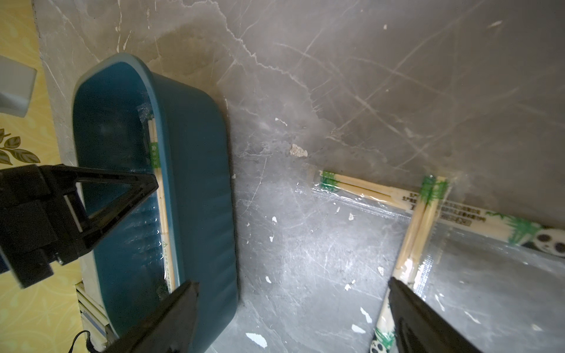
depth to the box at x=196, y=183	14.4 cm
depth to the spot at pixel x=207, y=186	15.4 cm
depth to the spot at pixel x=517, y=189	9.5 cm
